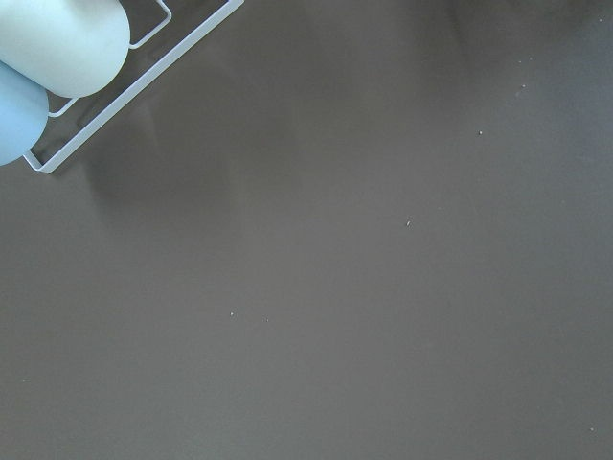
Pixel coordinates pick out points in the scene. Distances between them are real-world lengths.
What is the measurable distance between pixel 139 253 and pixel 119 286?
0.109ft

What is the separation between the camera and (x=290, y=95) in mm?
367

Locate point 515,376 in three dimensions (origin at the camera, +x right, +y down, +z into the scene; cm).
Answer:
(16.4, 11.3, 35.0)

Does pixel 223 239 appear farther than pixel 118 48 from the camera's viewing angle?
Yes

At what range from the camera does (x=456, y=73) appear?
0.36 meters

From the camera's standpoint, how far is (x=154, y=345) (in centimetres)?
37.8

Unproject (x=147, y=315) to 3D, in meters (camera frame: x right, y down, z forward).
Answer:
(-0.135, 0.071, 0.379)

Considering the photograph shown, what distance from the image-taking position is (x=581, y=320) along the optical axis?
1.133 feet

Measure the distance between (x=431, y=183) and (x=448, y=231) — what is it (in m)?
0.04

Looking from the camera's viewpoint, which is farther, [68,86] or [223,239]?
[223,239]

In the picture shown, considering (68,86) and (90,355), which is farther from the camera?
(90,355)

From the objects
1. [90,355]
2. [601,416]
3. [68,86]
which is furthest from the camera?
[90,355]

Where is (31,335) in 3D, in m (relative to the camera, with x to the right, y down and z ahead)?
(-0.241, 0.090, 0.388)

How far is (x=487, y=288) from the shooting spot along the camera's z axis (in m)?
0.35

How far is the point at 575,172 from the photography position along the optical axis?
1.139ft

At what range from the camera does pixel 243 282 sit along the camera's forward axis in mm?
371

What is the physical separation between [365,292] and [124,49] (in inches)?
9.68

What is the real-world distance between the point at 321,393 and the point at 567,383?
0.633 feet

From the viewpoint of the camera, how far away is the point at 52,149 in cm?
38.4

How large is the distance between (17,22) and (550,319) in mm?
403

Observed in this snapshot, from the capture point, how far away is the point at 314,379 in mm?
365

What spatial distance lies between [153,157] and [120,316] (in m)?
0.14

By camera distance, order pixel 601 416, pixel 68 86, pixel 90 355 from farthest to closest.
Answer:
pixel 90 355, pixel 601 416, pixel 68 86
